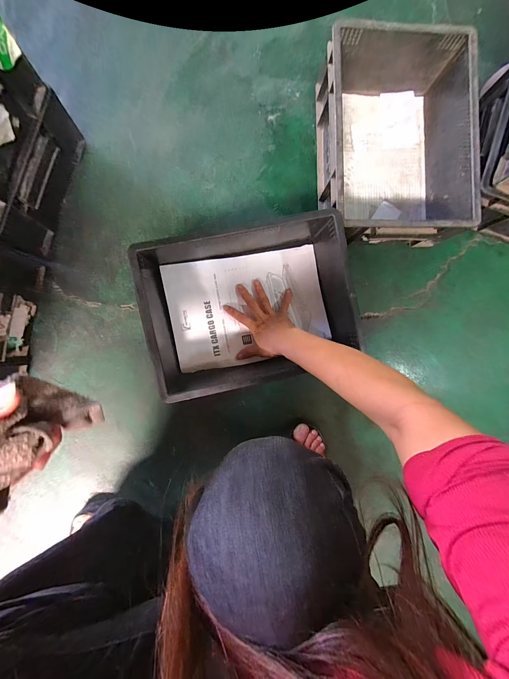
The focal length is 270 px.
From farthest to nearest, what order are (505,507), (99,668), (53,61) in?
(53,61), (99,668), (505,507)

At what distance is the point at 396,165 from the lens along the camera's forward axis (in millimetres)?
565

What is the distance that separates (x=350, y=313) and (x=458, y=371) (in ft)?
1.08

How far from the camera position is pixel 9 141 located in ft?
1.27

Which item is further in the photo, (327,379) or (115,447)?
(115,447)

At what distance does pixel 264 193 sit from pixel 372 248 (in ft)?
0.81

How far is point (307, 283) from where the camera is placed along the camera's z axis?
546 mm

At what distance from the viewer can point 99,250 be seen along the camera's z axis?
0.53 metres

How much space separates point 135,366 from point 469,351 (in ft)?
2.28

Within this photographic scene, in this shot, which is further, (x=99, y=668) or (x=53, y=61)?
(x=53, y=61)

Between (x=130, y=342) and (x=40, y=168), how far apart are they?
1.011 ft

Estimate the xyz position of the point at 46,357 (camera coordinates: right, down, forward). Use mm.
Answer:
(-391, 33, 516)

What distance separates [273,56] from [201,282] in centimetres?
48.4

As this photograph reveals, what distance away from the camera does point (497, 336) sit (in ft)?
1.93

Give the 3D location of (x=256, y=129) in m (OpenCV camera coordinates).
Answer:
(0.004, -0.423, 0.553)

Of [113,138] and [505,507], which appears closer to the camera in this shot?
[505,507]

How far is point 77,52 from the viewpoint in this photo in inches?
20.93

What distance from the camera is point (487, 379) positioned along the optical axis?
1.957 ft

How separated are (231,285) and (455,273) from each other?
46.7 centimetres

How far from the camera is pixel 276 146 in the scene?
558 mm

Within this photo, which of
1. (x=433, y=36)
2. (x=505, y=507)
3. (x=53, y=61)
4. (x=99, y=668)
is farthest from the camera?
(x=53, y=61)

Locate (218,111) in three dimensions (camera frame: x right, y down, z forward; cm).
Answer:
(-7.2, -45.3, 54.5)

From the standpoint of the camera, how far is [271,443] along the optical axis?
0.23m
